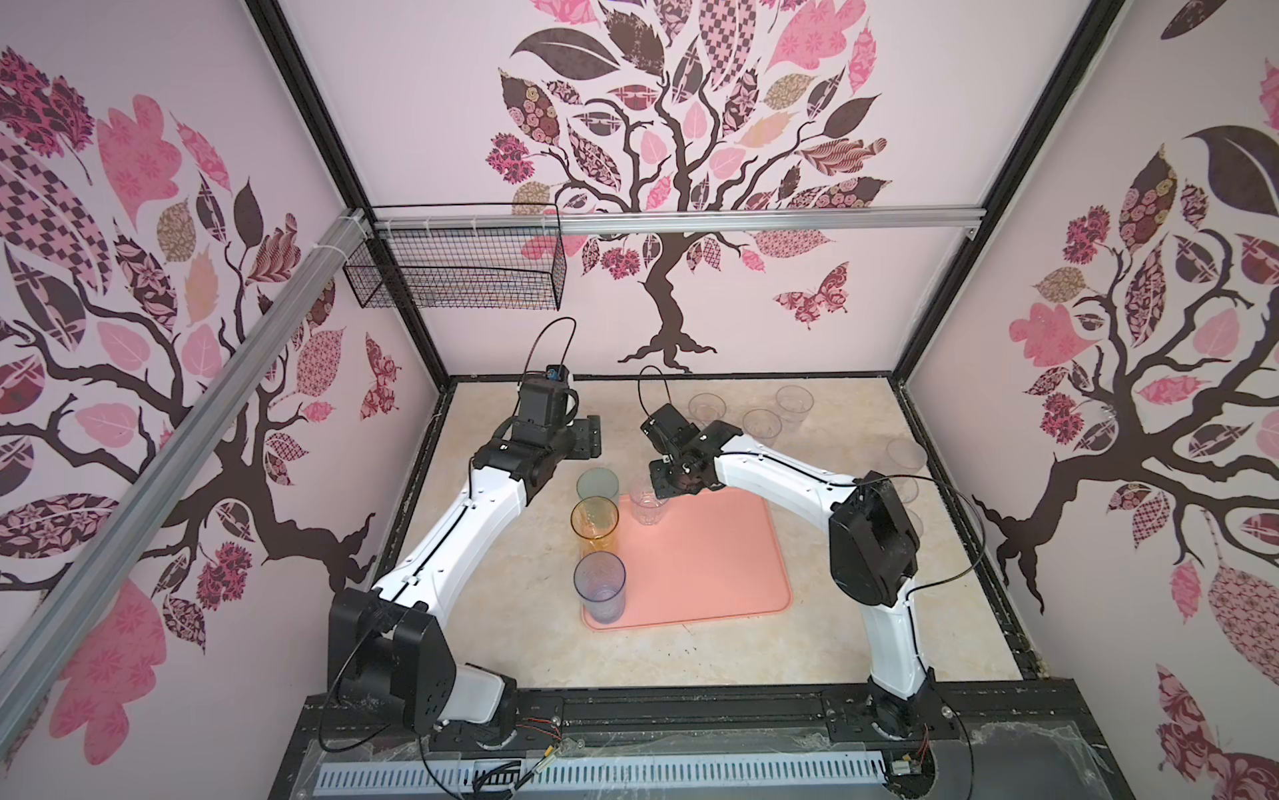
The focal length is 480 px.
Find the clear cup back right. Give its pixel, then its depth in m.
(791, 405), 1.127 m
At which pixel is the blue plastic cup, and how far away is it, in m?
(599, 575), 0.808 m
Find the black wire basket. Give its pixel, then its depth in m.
(411, 257), 0.961 m
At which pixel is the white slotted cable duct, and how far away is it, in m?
(455, 772), 0.717 m
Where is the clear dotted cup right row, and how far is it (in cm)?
(907, 455), 100.7 cm
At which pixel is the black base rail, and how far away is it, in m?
(1002, 725), 0.752 m
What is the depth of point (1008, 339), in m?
0.908
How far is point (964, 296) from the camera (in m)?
1.047
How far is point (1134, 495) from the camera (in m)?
0.685
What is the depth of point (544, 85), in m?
0.777
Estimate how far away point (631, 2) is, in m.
0.697
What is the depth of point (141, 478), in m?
0.523
